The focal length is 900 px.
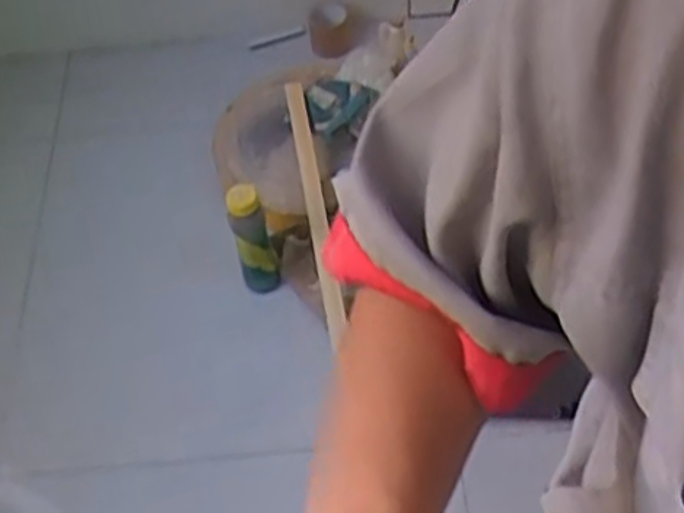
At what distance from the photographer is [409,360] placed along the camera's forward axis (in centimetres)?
37.7

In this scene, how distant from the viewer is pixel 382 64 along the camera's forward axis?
2.02m

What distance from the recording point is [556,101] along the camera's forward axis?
29.6cm

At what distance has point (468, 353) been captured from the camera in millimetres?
377

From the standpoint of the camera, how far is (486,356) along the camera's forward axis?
0.38 metres

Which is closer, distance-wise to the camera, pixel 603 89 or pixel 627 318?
pixel 603 89

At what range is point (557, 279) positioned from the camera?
344mm

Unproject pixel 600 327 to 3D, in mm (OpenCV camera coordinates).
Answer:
(98, 27, 339)

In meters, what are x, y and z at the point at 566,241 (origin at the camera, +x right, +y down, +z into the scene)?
(0.083, -0.006, 0.330)

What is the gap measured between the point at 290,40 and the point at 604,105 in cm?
216.5

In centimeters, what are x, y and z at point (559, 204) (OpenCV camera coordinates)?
(7.8, -1.9, 32.1)

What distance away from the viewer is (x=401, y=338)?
0.38 meters

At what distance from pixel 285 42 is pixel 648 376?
212.8cm

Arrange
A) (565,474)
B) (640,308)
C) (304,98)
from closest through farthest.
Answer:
(640,308) → (565,474) → (304,98)

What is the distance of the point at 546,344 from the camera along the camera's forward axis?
37.7 cm

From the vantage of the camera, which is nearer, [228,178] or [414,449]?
[414,449]

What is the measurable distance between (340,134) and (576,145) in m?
1.62

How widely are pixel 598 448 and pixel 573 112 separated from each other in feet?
0.94

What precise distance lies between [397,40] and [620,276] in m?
1.79

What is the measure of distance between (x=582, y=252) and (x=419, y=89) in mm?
118

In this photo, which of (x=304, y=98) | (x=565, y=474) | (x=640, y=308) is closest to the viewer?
(x=640, y=308)

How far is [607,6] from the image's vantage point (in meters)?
0.27
